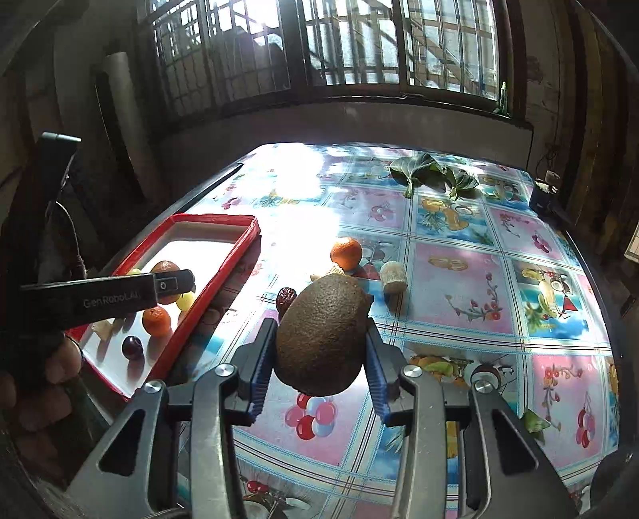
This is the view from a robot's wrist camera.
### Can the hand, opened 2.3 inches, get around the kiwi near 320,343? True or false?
True.

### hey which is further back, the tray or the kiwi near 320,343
The tray.

